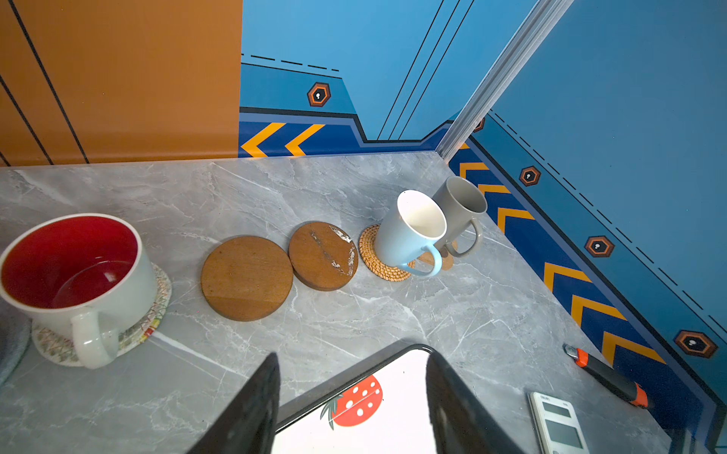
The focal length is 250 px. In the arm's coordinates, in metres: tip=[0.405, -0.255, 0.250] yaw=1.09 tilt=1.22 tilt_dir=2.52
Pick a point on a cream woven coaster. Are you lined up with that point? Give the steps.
Cream woven coaster: at (157, 303)
Going straight down, the gripper lands at: (266, 431)
Gap right in the picture: about -0.139 m
Gap up in the picture: about 0.101 m
Picture right, in the arm's axes = (cos(yaw), sin(yaw)) = (cos(1.09), sin(1.09)) = (0.462, 0.887)
Picture up, in the arm's axes = (-sin(yaw), cos(yaw)) = (-0.887, 0.462)
Move = gap right * picture right + gap up * picture up = -0.139 * (0.462, 0.887) + 0.101 * (-0.887, 0.462) = (-0.154, -0.077) m
New position = tip + move = (0.405, -0.255) + (-0.154, -0.077) = (0.251, -0.332) m
Length of the move = sqrt((-0.154)^2 + (-0.077)^2) = 0.172 m
Lined up (within 0.02 m)? 0.172 >= 0.02, so no
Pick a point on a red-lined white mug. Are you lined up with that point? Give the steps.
Red-lined white mug: at (71, 267)
Going straight down, the gripper lands at: (266, 431)
Gap right in the picture: about -0.216 m
Gap up in the picture: about 0.113 m
Picture right, in the arm's axes = (cos(yaw), sin(yaw)) = (cos(1.09), sin(1.09)) = (0.462, 0.887)
Picture up, in the arm's axes = (-sin(yaw), cos(yaw)) = (-0.887, 0.462)
Move = gap right * picture right + gap up * picture up = -0.216 * (0.462, 0.887) + 0.113 * (-0.887, 0.462) = (-0.200, -0.139) m
New position = tip + move = (0.405, -0.255) + (-0.200, -0.139) = (0.205, -0.394) m
Length of the move = sqrt((-0.200)^2 + (-0.139)^2) = 0.244 m
Lined up (within 0.02 m)? 0.244 >= 0.02, so no
